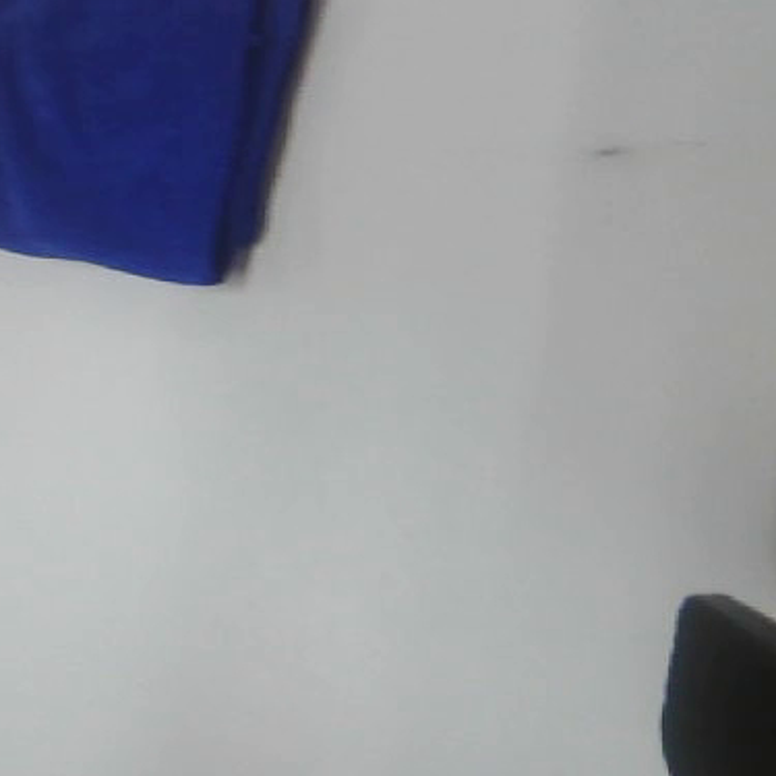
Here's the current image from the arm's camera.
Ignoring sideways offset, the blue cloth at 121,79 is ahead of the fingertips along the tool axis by 397 mm.
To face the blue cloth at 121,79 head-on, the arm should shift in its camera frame up.
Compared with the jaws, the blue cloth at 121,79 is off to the left.
